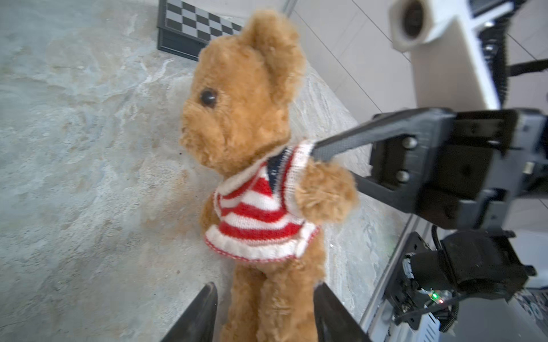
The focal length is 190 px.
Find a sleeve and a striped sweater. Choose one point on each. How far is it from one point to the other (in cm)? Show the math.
Sleeve: pixel (295, 165), depth ≈ 13.2 cm
Striped sweater: pixel (263, 232), depth ≈ 13.8 cm
Gap across the image ≈ 5.0 cm
Depth gap = 13.8 - 13.2 = 0.6 cm
Distance = sqrt(gap across the image^2 + depth gap^2) = sqrt(5.0^2 + 0.6^2) = 5.0 cm
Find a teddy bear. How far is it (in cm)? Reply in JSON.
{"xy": [282, 193], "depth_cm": 13.3}
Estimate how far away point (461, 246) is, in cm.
29.5
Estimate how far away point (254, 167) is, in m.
0.150
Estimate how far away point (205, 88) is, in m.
0.153
